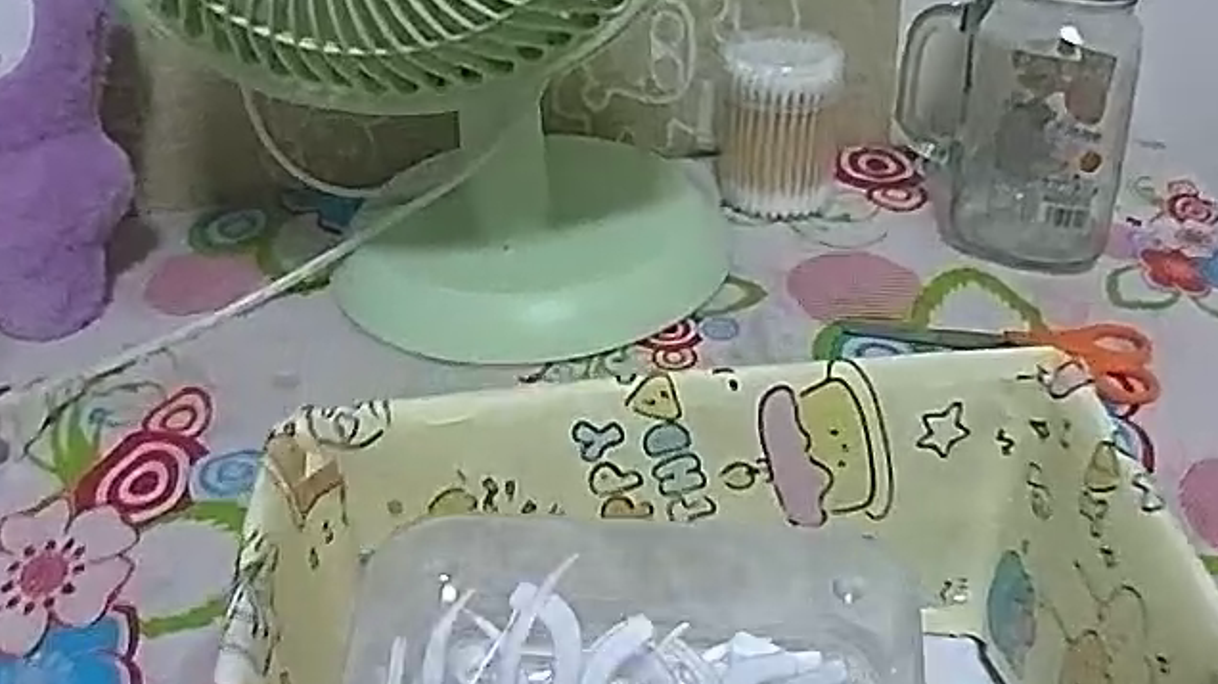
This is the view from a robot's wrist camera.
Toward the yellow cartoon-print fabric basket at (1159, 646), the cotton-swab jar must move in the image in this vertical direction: down.
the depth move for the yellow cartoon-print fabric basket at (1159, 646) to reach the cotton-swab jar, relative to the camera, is farther
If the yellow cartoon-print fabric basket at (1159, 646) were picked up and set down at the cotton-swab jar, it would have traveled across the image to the left.
